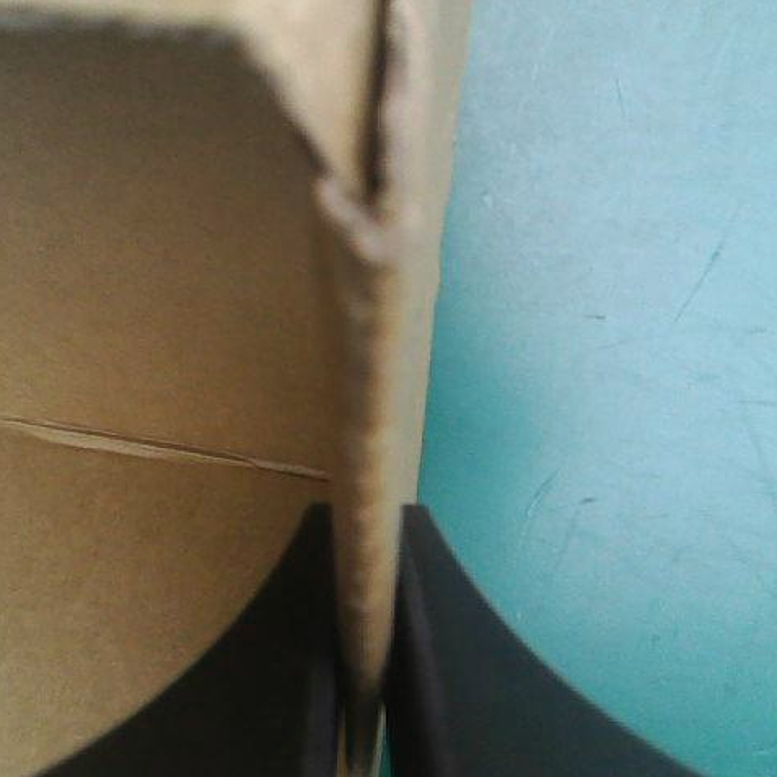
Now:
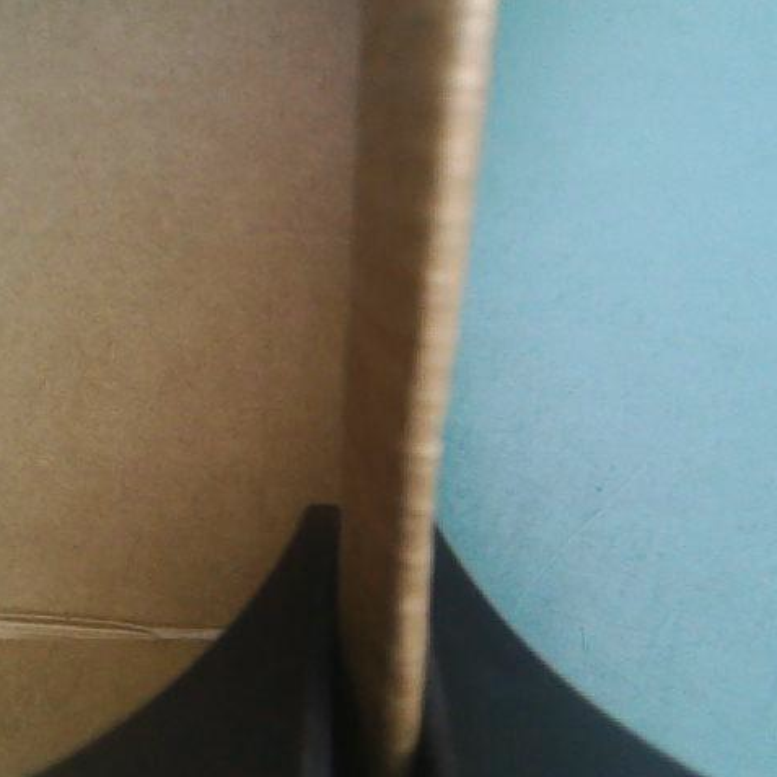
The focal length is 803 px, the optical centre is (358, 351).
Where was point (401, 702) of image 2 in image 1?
on the gripper
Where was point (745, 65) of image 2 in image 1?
out of view
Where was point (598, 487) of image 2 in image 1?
out of view
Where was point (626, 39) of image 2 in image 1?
out of view
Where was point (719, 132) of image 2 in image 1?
out of view
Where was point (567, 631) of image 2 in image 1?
[598, 78]
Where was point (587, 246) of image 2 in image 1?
out of view
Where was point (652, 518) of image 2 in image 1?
out of view
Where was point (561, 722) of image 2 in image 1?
on the gripper
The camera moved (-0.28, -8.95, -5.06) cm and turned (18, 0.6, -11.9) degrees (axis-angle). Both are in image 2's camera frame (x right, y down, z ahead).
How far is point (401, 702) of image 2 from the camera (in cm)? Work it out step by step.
Match in image 1: it moves with the camera, so can't triangulate
Estimated depth ≈ 7.9 cm
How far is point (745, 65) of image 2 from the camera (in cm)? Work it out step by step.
Match in image 1: out of view, so can't triangulate
Estimated depth ≈ 34.8 cm
